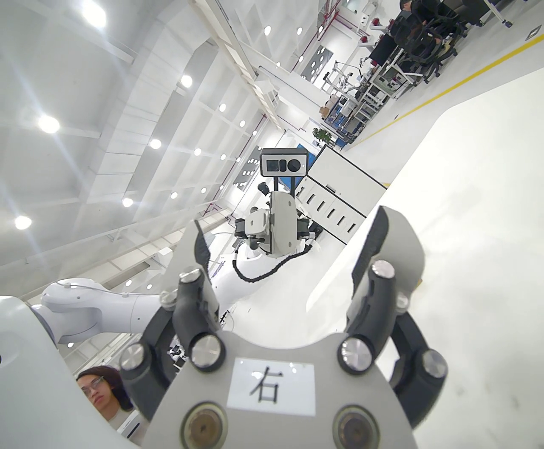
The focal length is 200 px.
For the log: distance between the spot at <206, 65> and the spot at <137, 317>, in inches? 168.2 inches.
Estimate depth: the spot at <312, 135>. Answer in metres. 5.551 metres.
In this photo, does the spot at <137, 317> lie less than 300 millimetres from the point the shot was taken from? Nope.
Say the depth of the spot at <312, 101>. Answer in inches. 174.2 inches.
